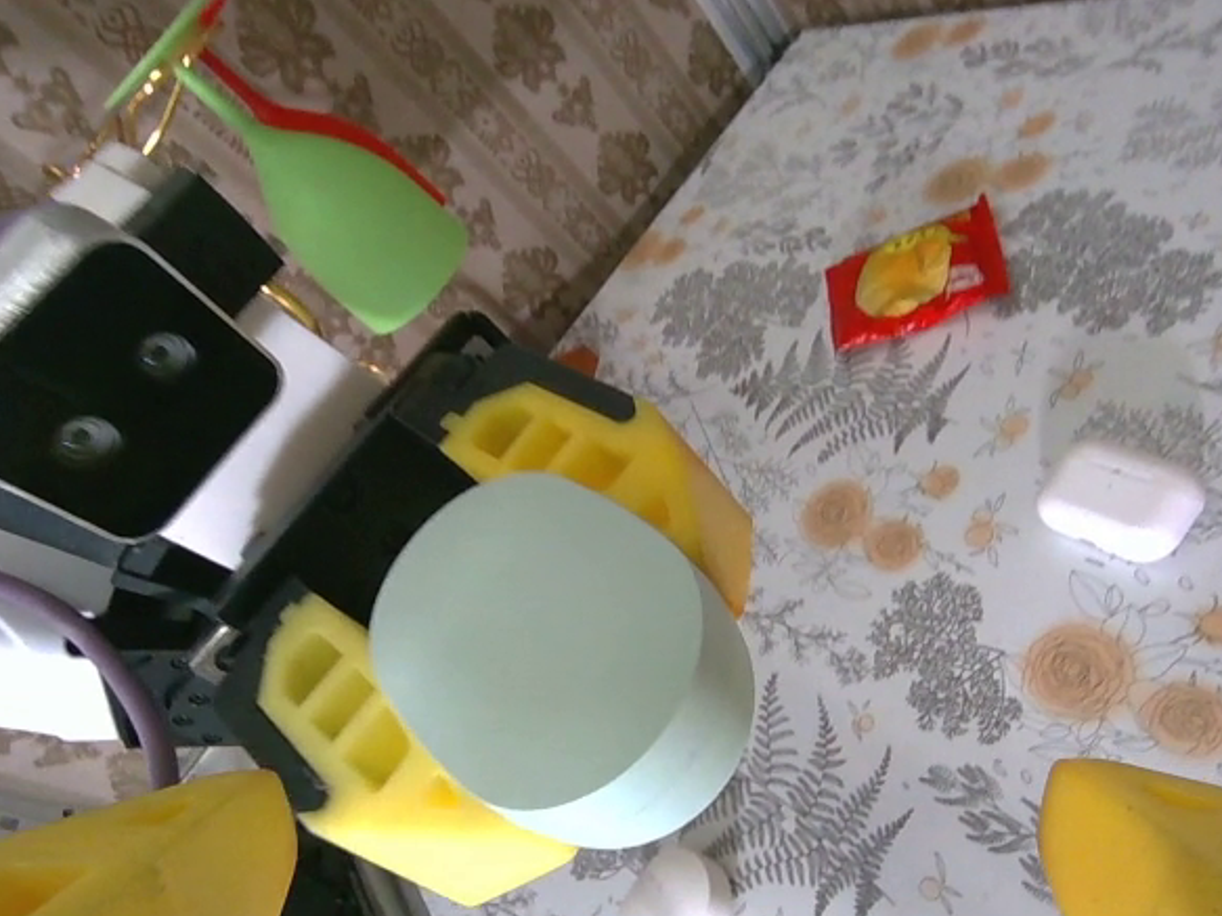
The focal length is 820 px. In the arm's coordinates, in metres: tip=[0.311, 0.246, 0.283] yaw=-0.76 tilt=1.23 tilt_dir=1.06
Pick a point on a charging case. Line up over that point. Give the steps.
Charging case: at (1122, 495)
Going straight down, the gripper lands at: (666, 805)
Offset right in the picture ≈ 0.065 m
Offset up in the picture ≈ 0.178 m
Picture right, in the arm's axes = (cos(yaw), sin(yaw)) = (cos(-0.76), sin(-0.76)) = (0.725, -0.689)
Picture up, in the arm's axes = (-sin(yaw), cos(yaw)) = (0.689, 0.725)
Move = offset right × picture right + offset up × picture up = 0.065 × (0.725, -0.689) + 0.178 × (0.689, 0.725) = (0.170, 0.084) m
New position = tip + move = (0.311, 0.246) + (0.170, 0.084) = (0.481, 0.330) m
Length of the move = √(0.170² + 0.084²) = 0.190 m
Lined up to begin with (within 0.02 m)? 0.190 ≥ 0.02, so no
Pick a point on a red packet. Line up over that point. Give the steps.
Red packet: at (917, 269)
Going straight down, the gripper lands at: (666, 805)
Offset right in the picture ≈ 0.024 m
Offset up in the picture ≈ 0.369 m
Picture right, in the arm's axes = (cos(yaw), sin(yaw)) = (cos(-0.76), sin(-0.76)) = (0.725, -0.689)
Picture up, in the arm's axes = (-sin(yaw), cos(yaw)) = (0.689, 0.725)
Move = offset right × picture right + offset up × picture up = 0.024 × (0.725, -0.689) + 0.369 × (0.689, 0.725) = (0.272, 0.251) m
New position = tip + move = (0.311, 0.246) + (0.272, 0.251) = (0.583, 0.497) m
Length of the move = √(0.272² + 0.251²) = 0.370 m
Lined up to begin with (within 0.02 m)? 0.370 ≥ 0.02, so no
